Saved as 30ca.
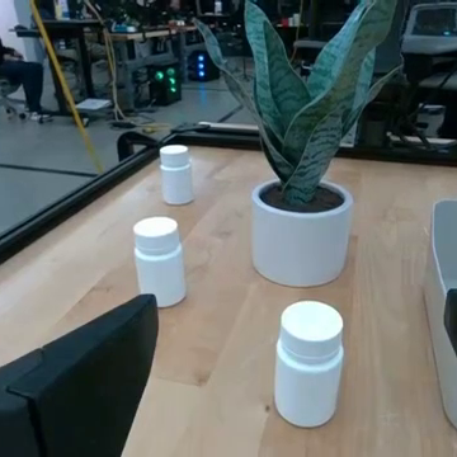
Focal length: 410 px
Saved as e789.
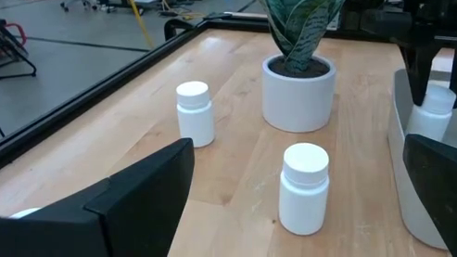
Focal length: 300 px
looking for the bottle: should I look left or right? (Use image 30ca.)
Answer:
right
